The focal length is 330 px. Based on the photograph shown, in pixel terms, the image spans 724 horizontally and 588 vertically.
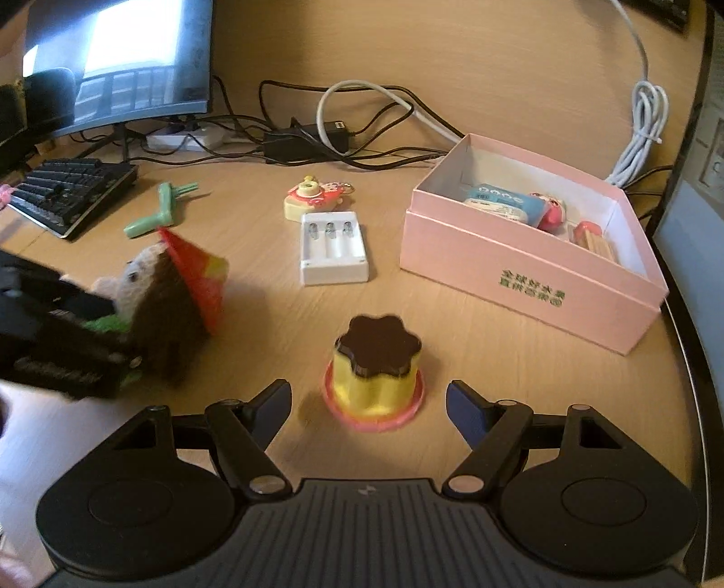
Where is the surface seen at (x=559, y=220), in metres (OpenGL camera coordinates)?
(0.176, 0.101, -0.303)

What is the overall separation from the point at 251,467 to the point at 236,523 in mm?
18

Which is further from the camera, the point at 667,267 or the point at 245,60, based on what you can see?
the point at 245,60

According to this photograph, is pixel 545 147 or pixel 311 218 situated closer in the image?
pixel 311 218

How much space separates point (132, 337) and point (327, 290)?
0.475 feet

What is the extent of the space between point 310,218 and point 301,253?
1.92 inches

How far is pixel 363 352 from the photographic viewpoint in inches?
6.51

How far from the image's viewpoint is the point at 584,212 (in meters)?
0.334

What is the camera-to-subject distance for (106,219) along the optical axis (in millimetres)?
314

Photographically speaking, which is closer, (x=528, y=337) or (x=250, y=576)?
(x=250, y=576)

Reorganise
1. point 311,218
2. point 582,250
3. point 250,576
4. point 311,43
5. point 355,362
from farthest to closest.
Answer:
1. point 311,43
2. point 311,218
3. point 582,250
4. point 355,362
5. point 250,576

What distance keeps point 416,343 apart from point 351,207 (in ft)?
0.697

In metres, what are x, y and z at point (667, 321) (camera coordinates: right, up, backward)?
(0.294, 0.000, -0.265)

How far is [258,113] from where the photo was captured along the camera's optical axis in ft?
1.416

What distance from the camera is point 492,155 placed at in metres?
0.343

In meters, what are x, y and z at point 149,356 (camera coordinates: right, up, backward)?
(-0.130, -0.019, -0.158)

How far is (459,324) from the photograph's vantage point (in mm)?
241

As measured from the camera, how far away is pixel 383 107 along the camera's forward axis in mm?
389

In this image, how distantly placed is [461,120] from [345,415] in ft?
1.218

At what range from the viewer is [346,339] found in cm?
16.9

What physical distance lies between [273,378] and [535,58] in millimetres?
417

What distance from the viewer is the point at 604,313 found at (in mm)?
213

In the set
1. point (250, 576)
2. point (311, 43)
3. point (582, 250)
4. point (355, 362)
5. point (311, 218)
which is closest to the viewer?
point (250, 576)
